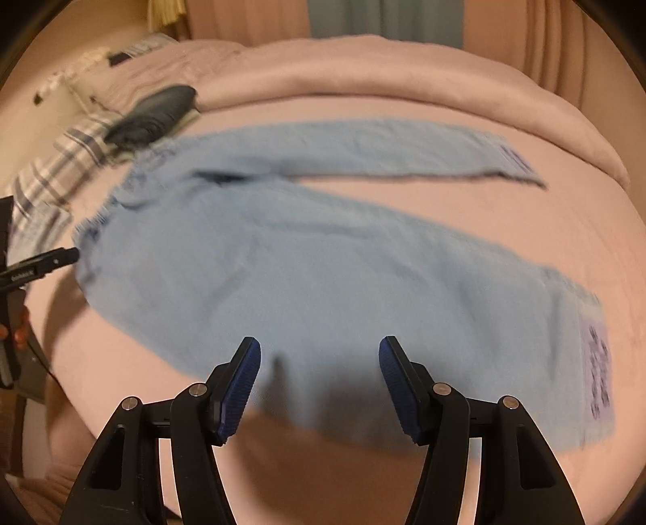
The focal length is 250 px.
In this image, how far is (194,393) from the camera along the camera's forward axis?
0.231 feet

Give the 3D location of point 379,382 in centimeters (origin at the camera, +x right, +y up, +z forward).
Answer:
(3.4, -6.3, 13.4)

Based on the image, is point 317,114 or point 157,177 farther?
point 317,114

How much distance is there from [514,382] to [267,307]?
17.9 cm

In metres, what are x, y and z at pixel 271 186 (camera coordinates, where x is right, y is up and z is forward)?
(-0.052, 0.091, 0.243)

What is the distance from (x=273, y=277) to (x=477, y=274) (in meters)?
0.154

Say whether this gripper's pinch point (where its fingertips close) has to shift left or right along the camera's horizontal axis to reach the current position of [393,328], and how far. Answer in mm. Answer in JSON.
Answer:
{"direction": "right", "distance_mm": 44}

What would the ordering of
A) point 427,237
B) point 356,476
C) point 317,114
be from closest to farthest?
point 356,476 < point 427,237 < point 317,114

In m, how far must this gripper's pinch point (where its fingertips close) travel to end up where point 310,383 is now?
0.030

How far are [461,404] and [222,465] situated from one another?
137 millimetres

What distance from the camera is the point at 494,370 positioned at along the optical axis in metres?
0.123

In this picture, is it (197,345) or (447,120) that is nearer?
(197,345)

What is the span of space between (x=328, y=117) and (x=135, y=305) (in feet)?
1.287

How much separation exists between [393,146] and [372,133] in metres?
0.049

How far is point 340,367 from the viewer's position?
0.142 meters

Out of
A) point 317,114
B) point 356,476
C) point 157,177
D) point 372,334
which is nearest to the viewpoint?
point 356,476

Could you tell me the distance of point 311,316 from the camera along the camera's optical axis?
16.4 centimetres

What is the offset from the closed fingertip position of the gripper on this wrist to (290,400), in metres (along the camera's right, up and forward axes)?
(-0.020, -0.037, 0.004)

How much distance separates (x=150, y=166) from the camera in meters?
0.339

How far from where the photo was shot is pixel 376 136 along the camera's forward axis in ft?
0.979

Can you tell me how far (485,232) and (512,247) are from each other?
29 millimetres

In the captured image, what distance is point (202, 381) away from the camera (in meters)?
0.143

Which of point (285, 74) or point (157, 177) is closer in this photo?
point (157, 177)

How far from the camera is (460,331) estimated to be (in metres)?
0.143

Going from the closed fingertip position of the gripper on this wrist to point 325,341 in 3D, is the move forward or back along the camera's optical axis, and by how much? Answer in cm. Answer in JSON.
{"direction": "forward", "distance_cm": 2.3}

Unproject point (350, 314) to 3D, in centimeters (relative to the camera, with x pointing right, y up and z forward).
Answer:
(1.9, -2.6, 16.1)

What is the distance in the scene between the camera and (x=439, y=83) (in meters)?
0.340
